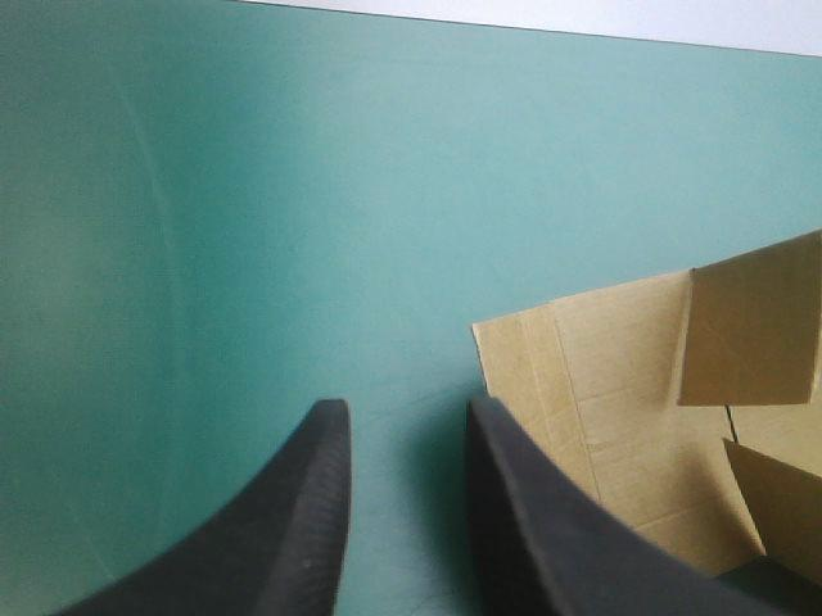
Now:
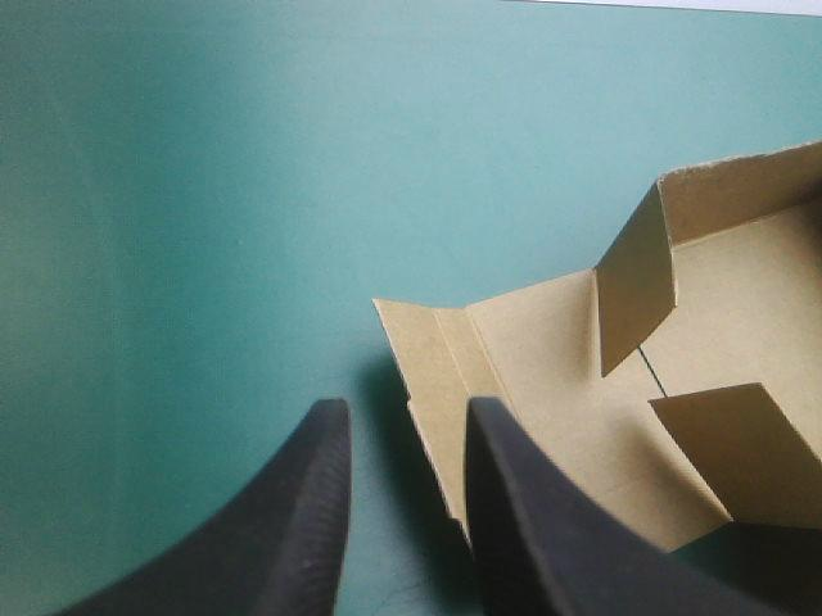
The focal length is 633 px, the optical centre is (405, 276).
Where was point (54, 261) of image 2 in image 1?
[117, 255]
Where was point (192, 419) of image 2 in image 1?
[243, 416]
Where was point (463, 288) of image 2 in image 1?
[506, 307]
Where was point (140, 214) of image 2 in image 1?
[200, 216]
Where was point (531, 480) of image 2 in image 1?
on the gripper
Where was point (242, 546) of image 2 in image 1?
on the gripper
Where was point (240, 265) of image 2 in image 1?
[294, 270]
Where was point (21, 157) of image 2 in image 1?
[88, 152]
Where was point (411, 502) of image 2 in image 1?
[451, 513]
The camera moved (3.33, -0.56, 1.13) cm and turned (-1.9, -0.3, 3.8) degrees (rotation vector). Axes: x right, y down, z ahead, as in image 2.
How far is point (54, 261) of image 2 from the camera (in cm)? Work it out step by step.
In image 1: (117, 255)
Lens distortion: small
With the camera's turn undone = (117, 255) rotated by (1.9, 0.3, -3.8) degrees = (119, 253)
Shift in x = 119 - 54 = 65 px
Pixels from centre = 119 - 405 = -286 px
Depth = (focal length * move right - pixels from centre * move ahead) / shift = (633 * 3.33 - (-286) * 1.13) / 65 = (2107.89 - (-323.18)) / 65 = 2431.07 / 65 = 37.4 cm
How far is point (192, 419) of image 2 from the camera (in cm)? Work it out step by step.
In image 1: (243, 416)
Lens distortion: small
With the camera's turn undone = (243, 416) rotated by (1.9, 0.3, -3.8) degrees = (257, 404)
Shift in x = 257 - 192 = 65 px
Pixels from centre = 257 - 405 = -148 px
Depth = (focal length * move right - pixels from centre * move ahead) / shift = (633 * 3.33 - (-148) * 1.13) / 65 = (2107.89 - (-167.24)) / 65 = 2275.13 / 65 = 35.0 cm
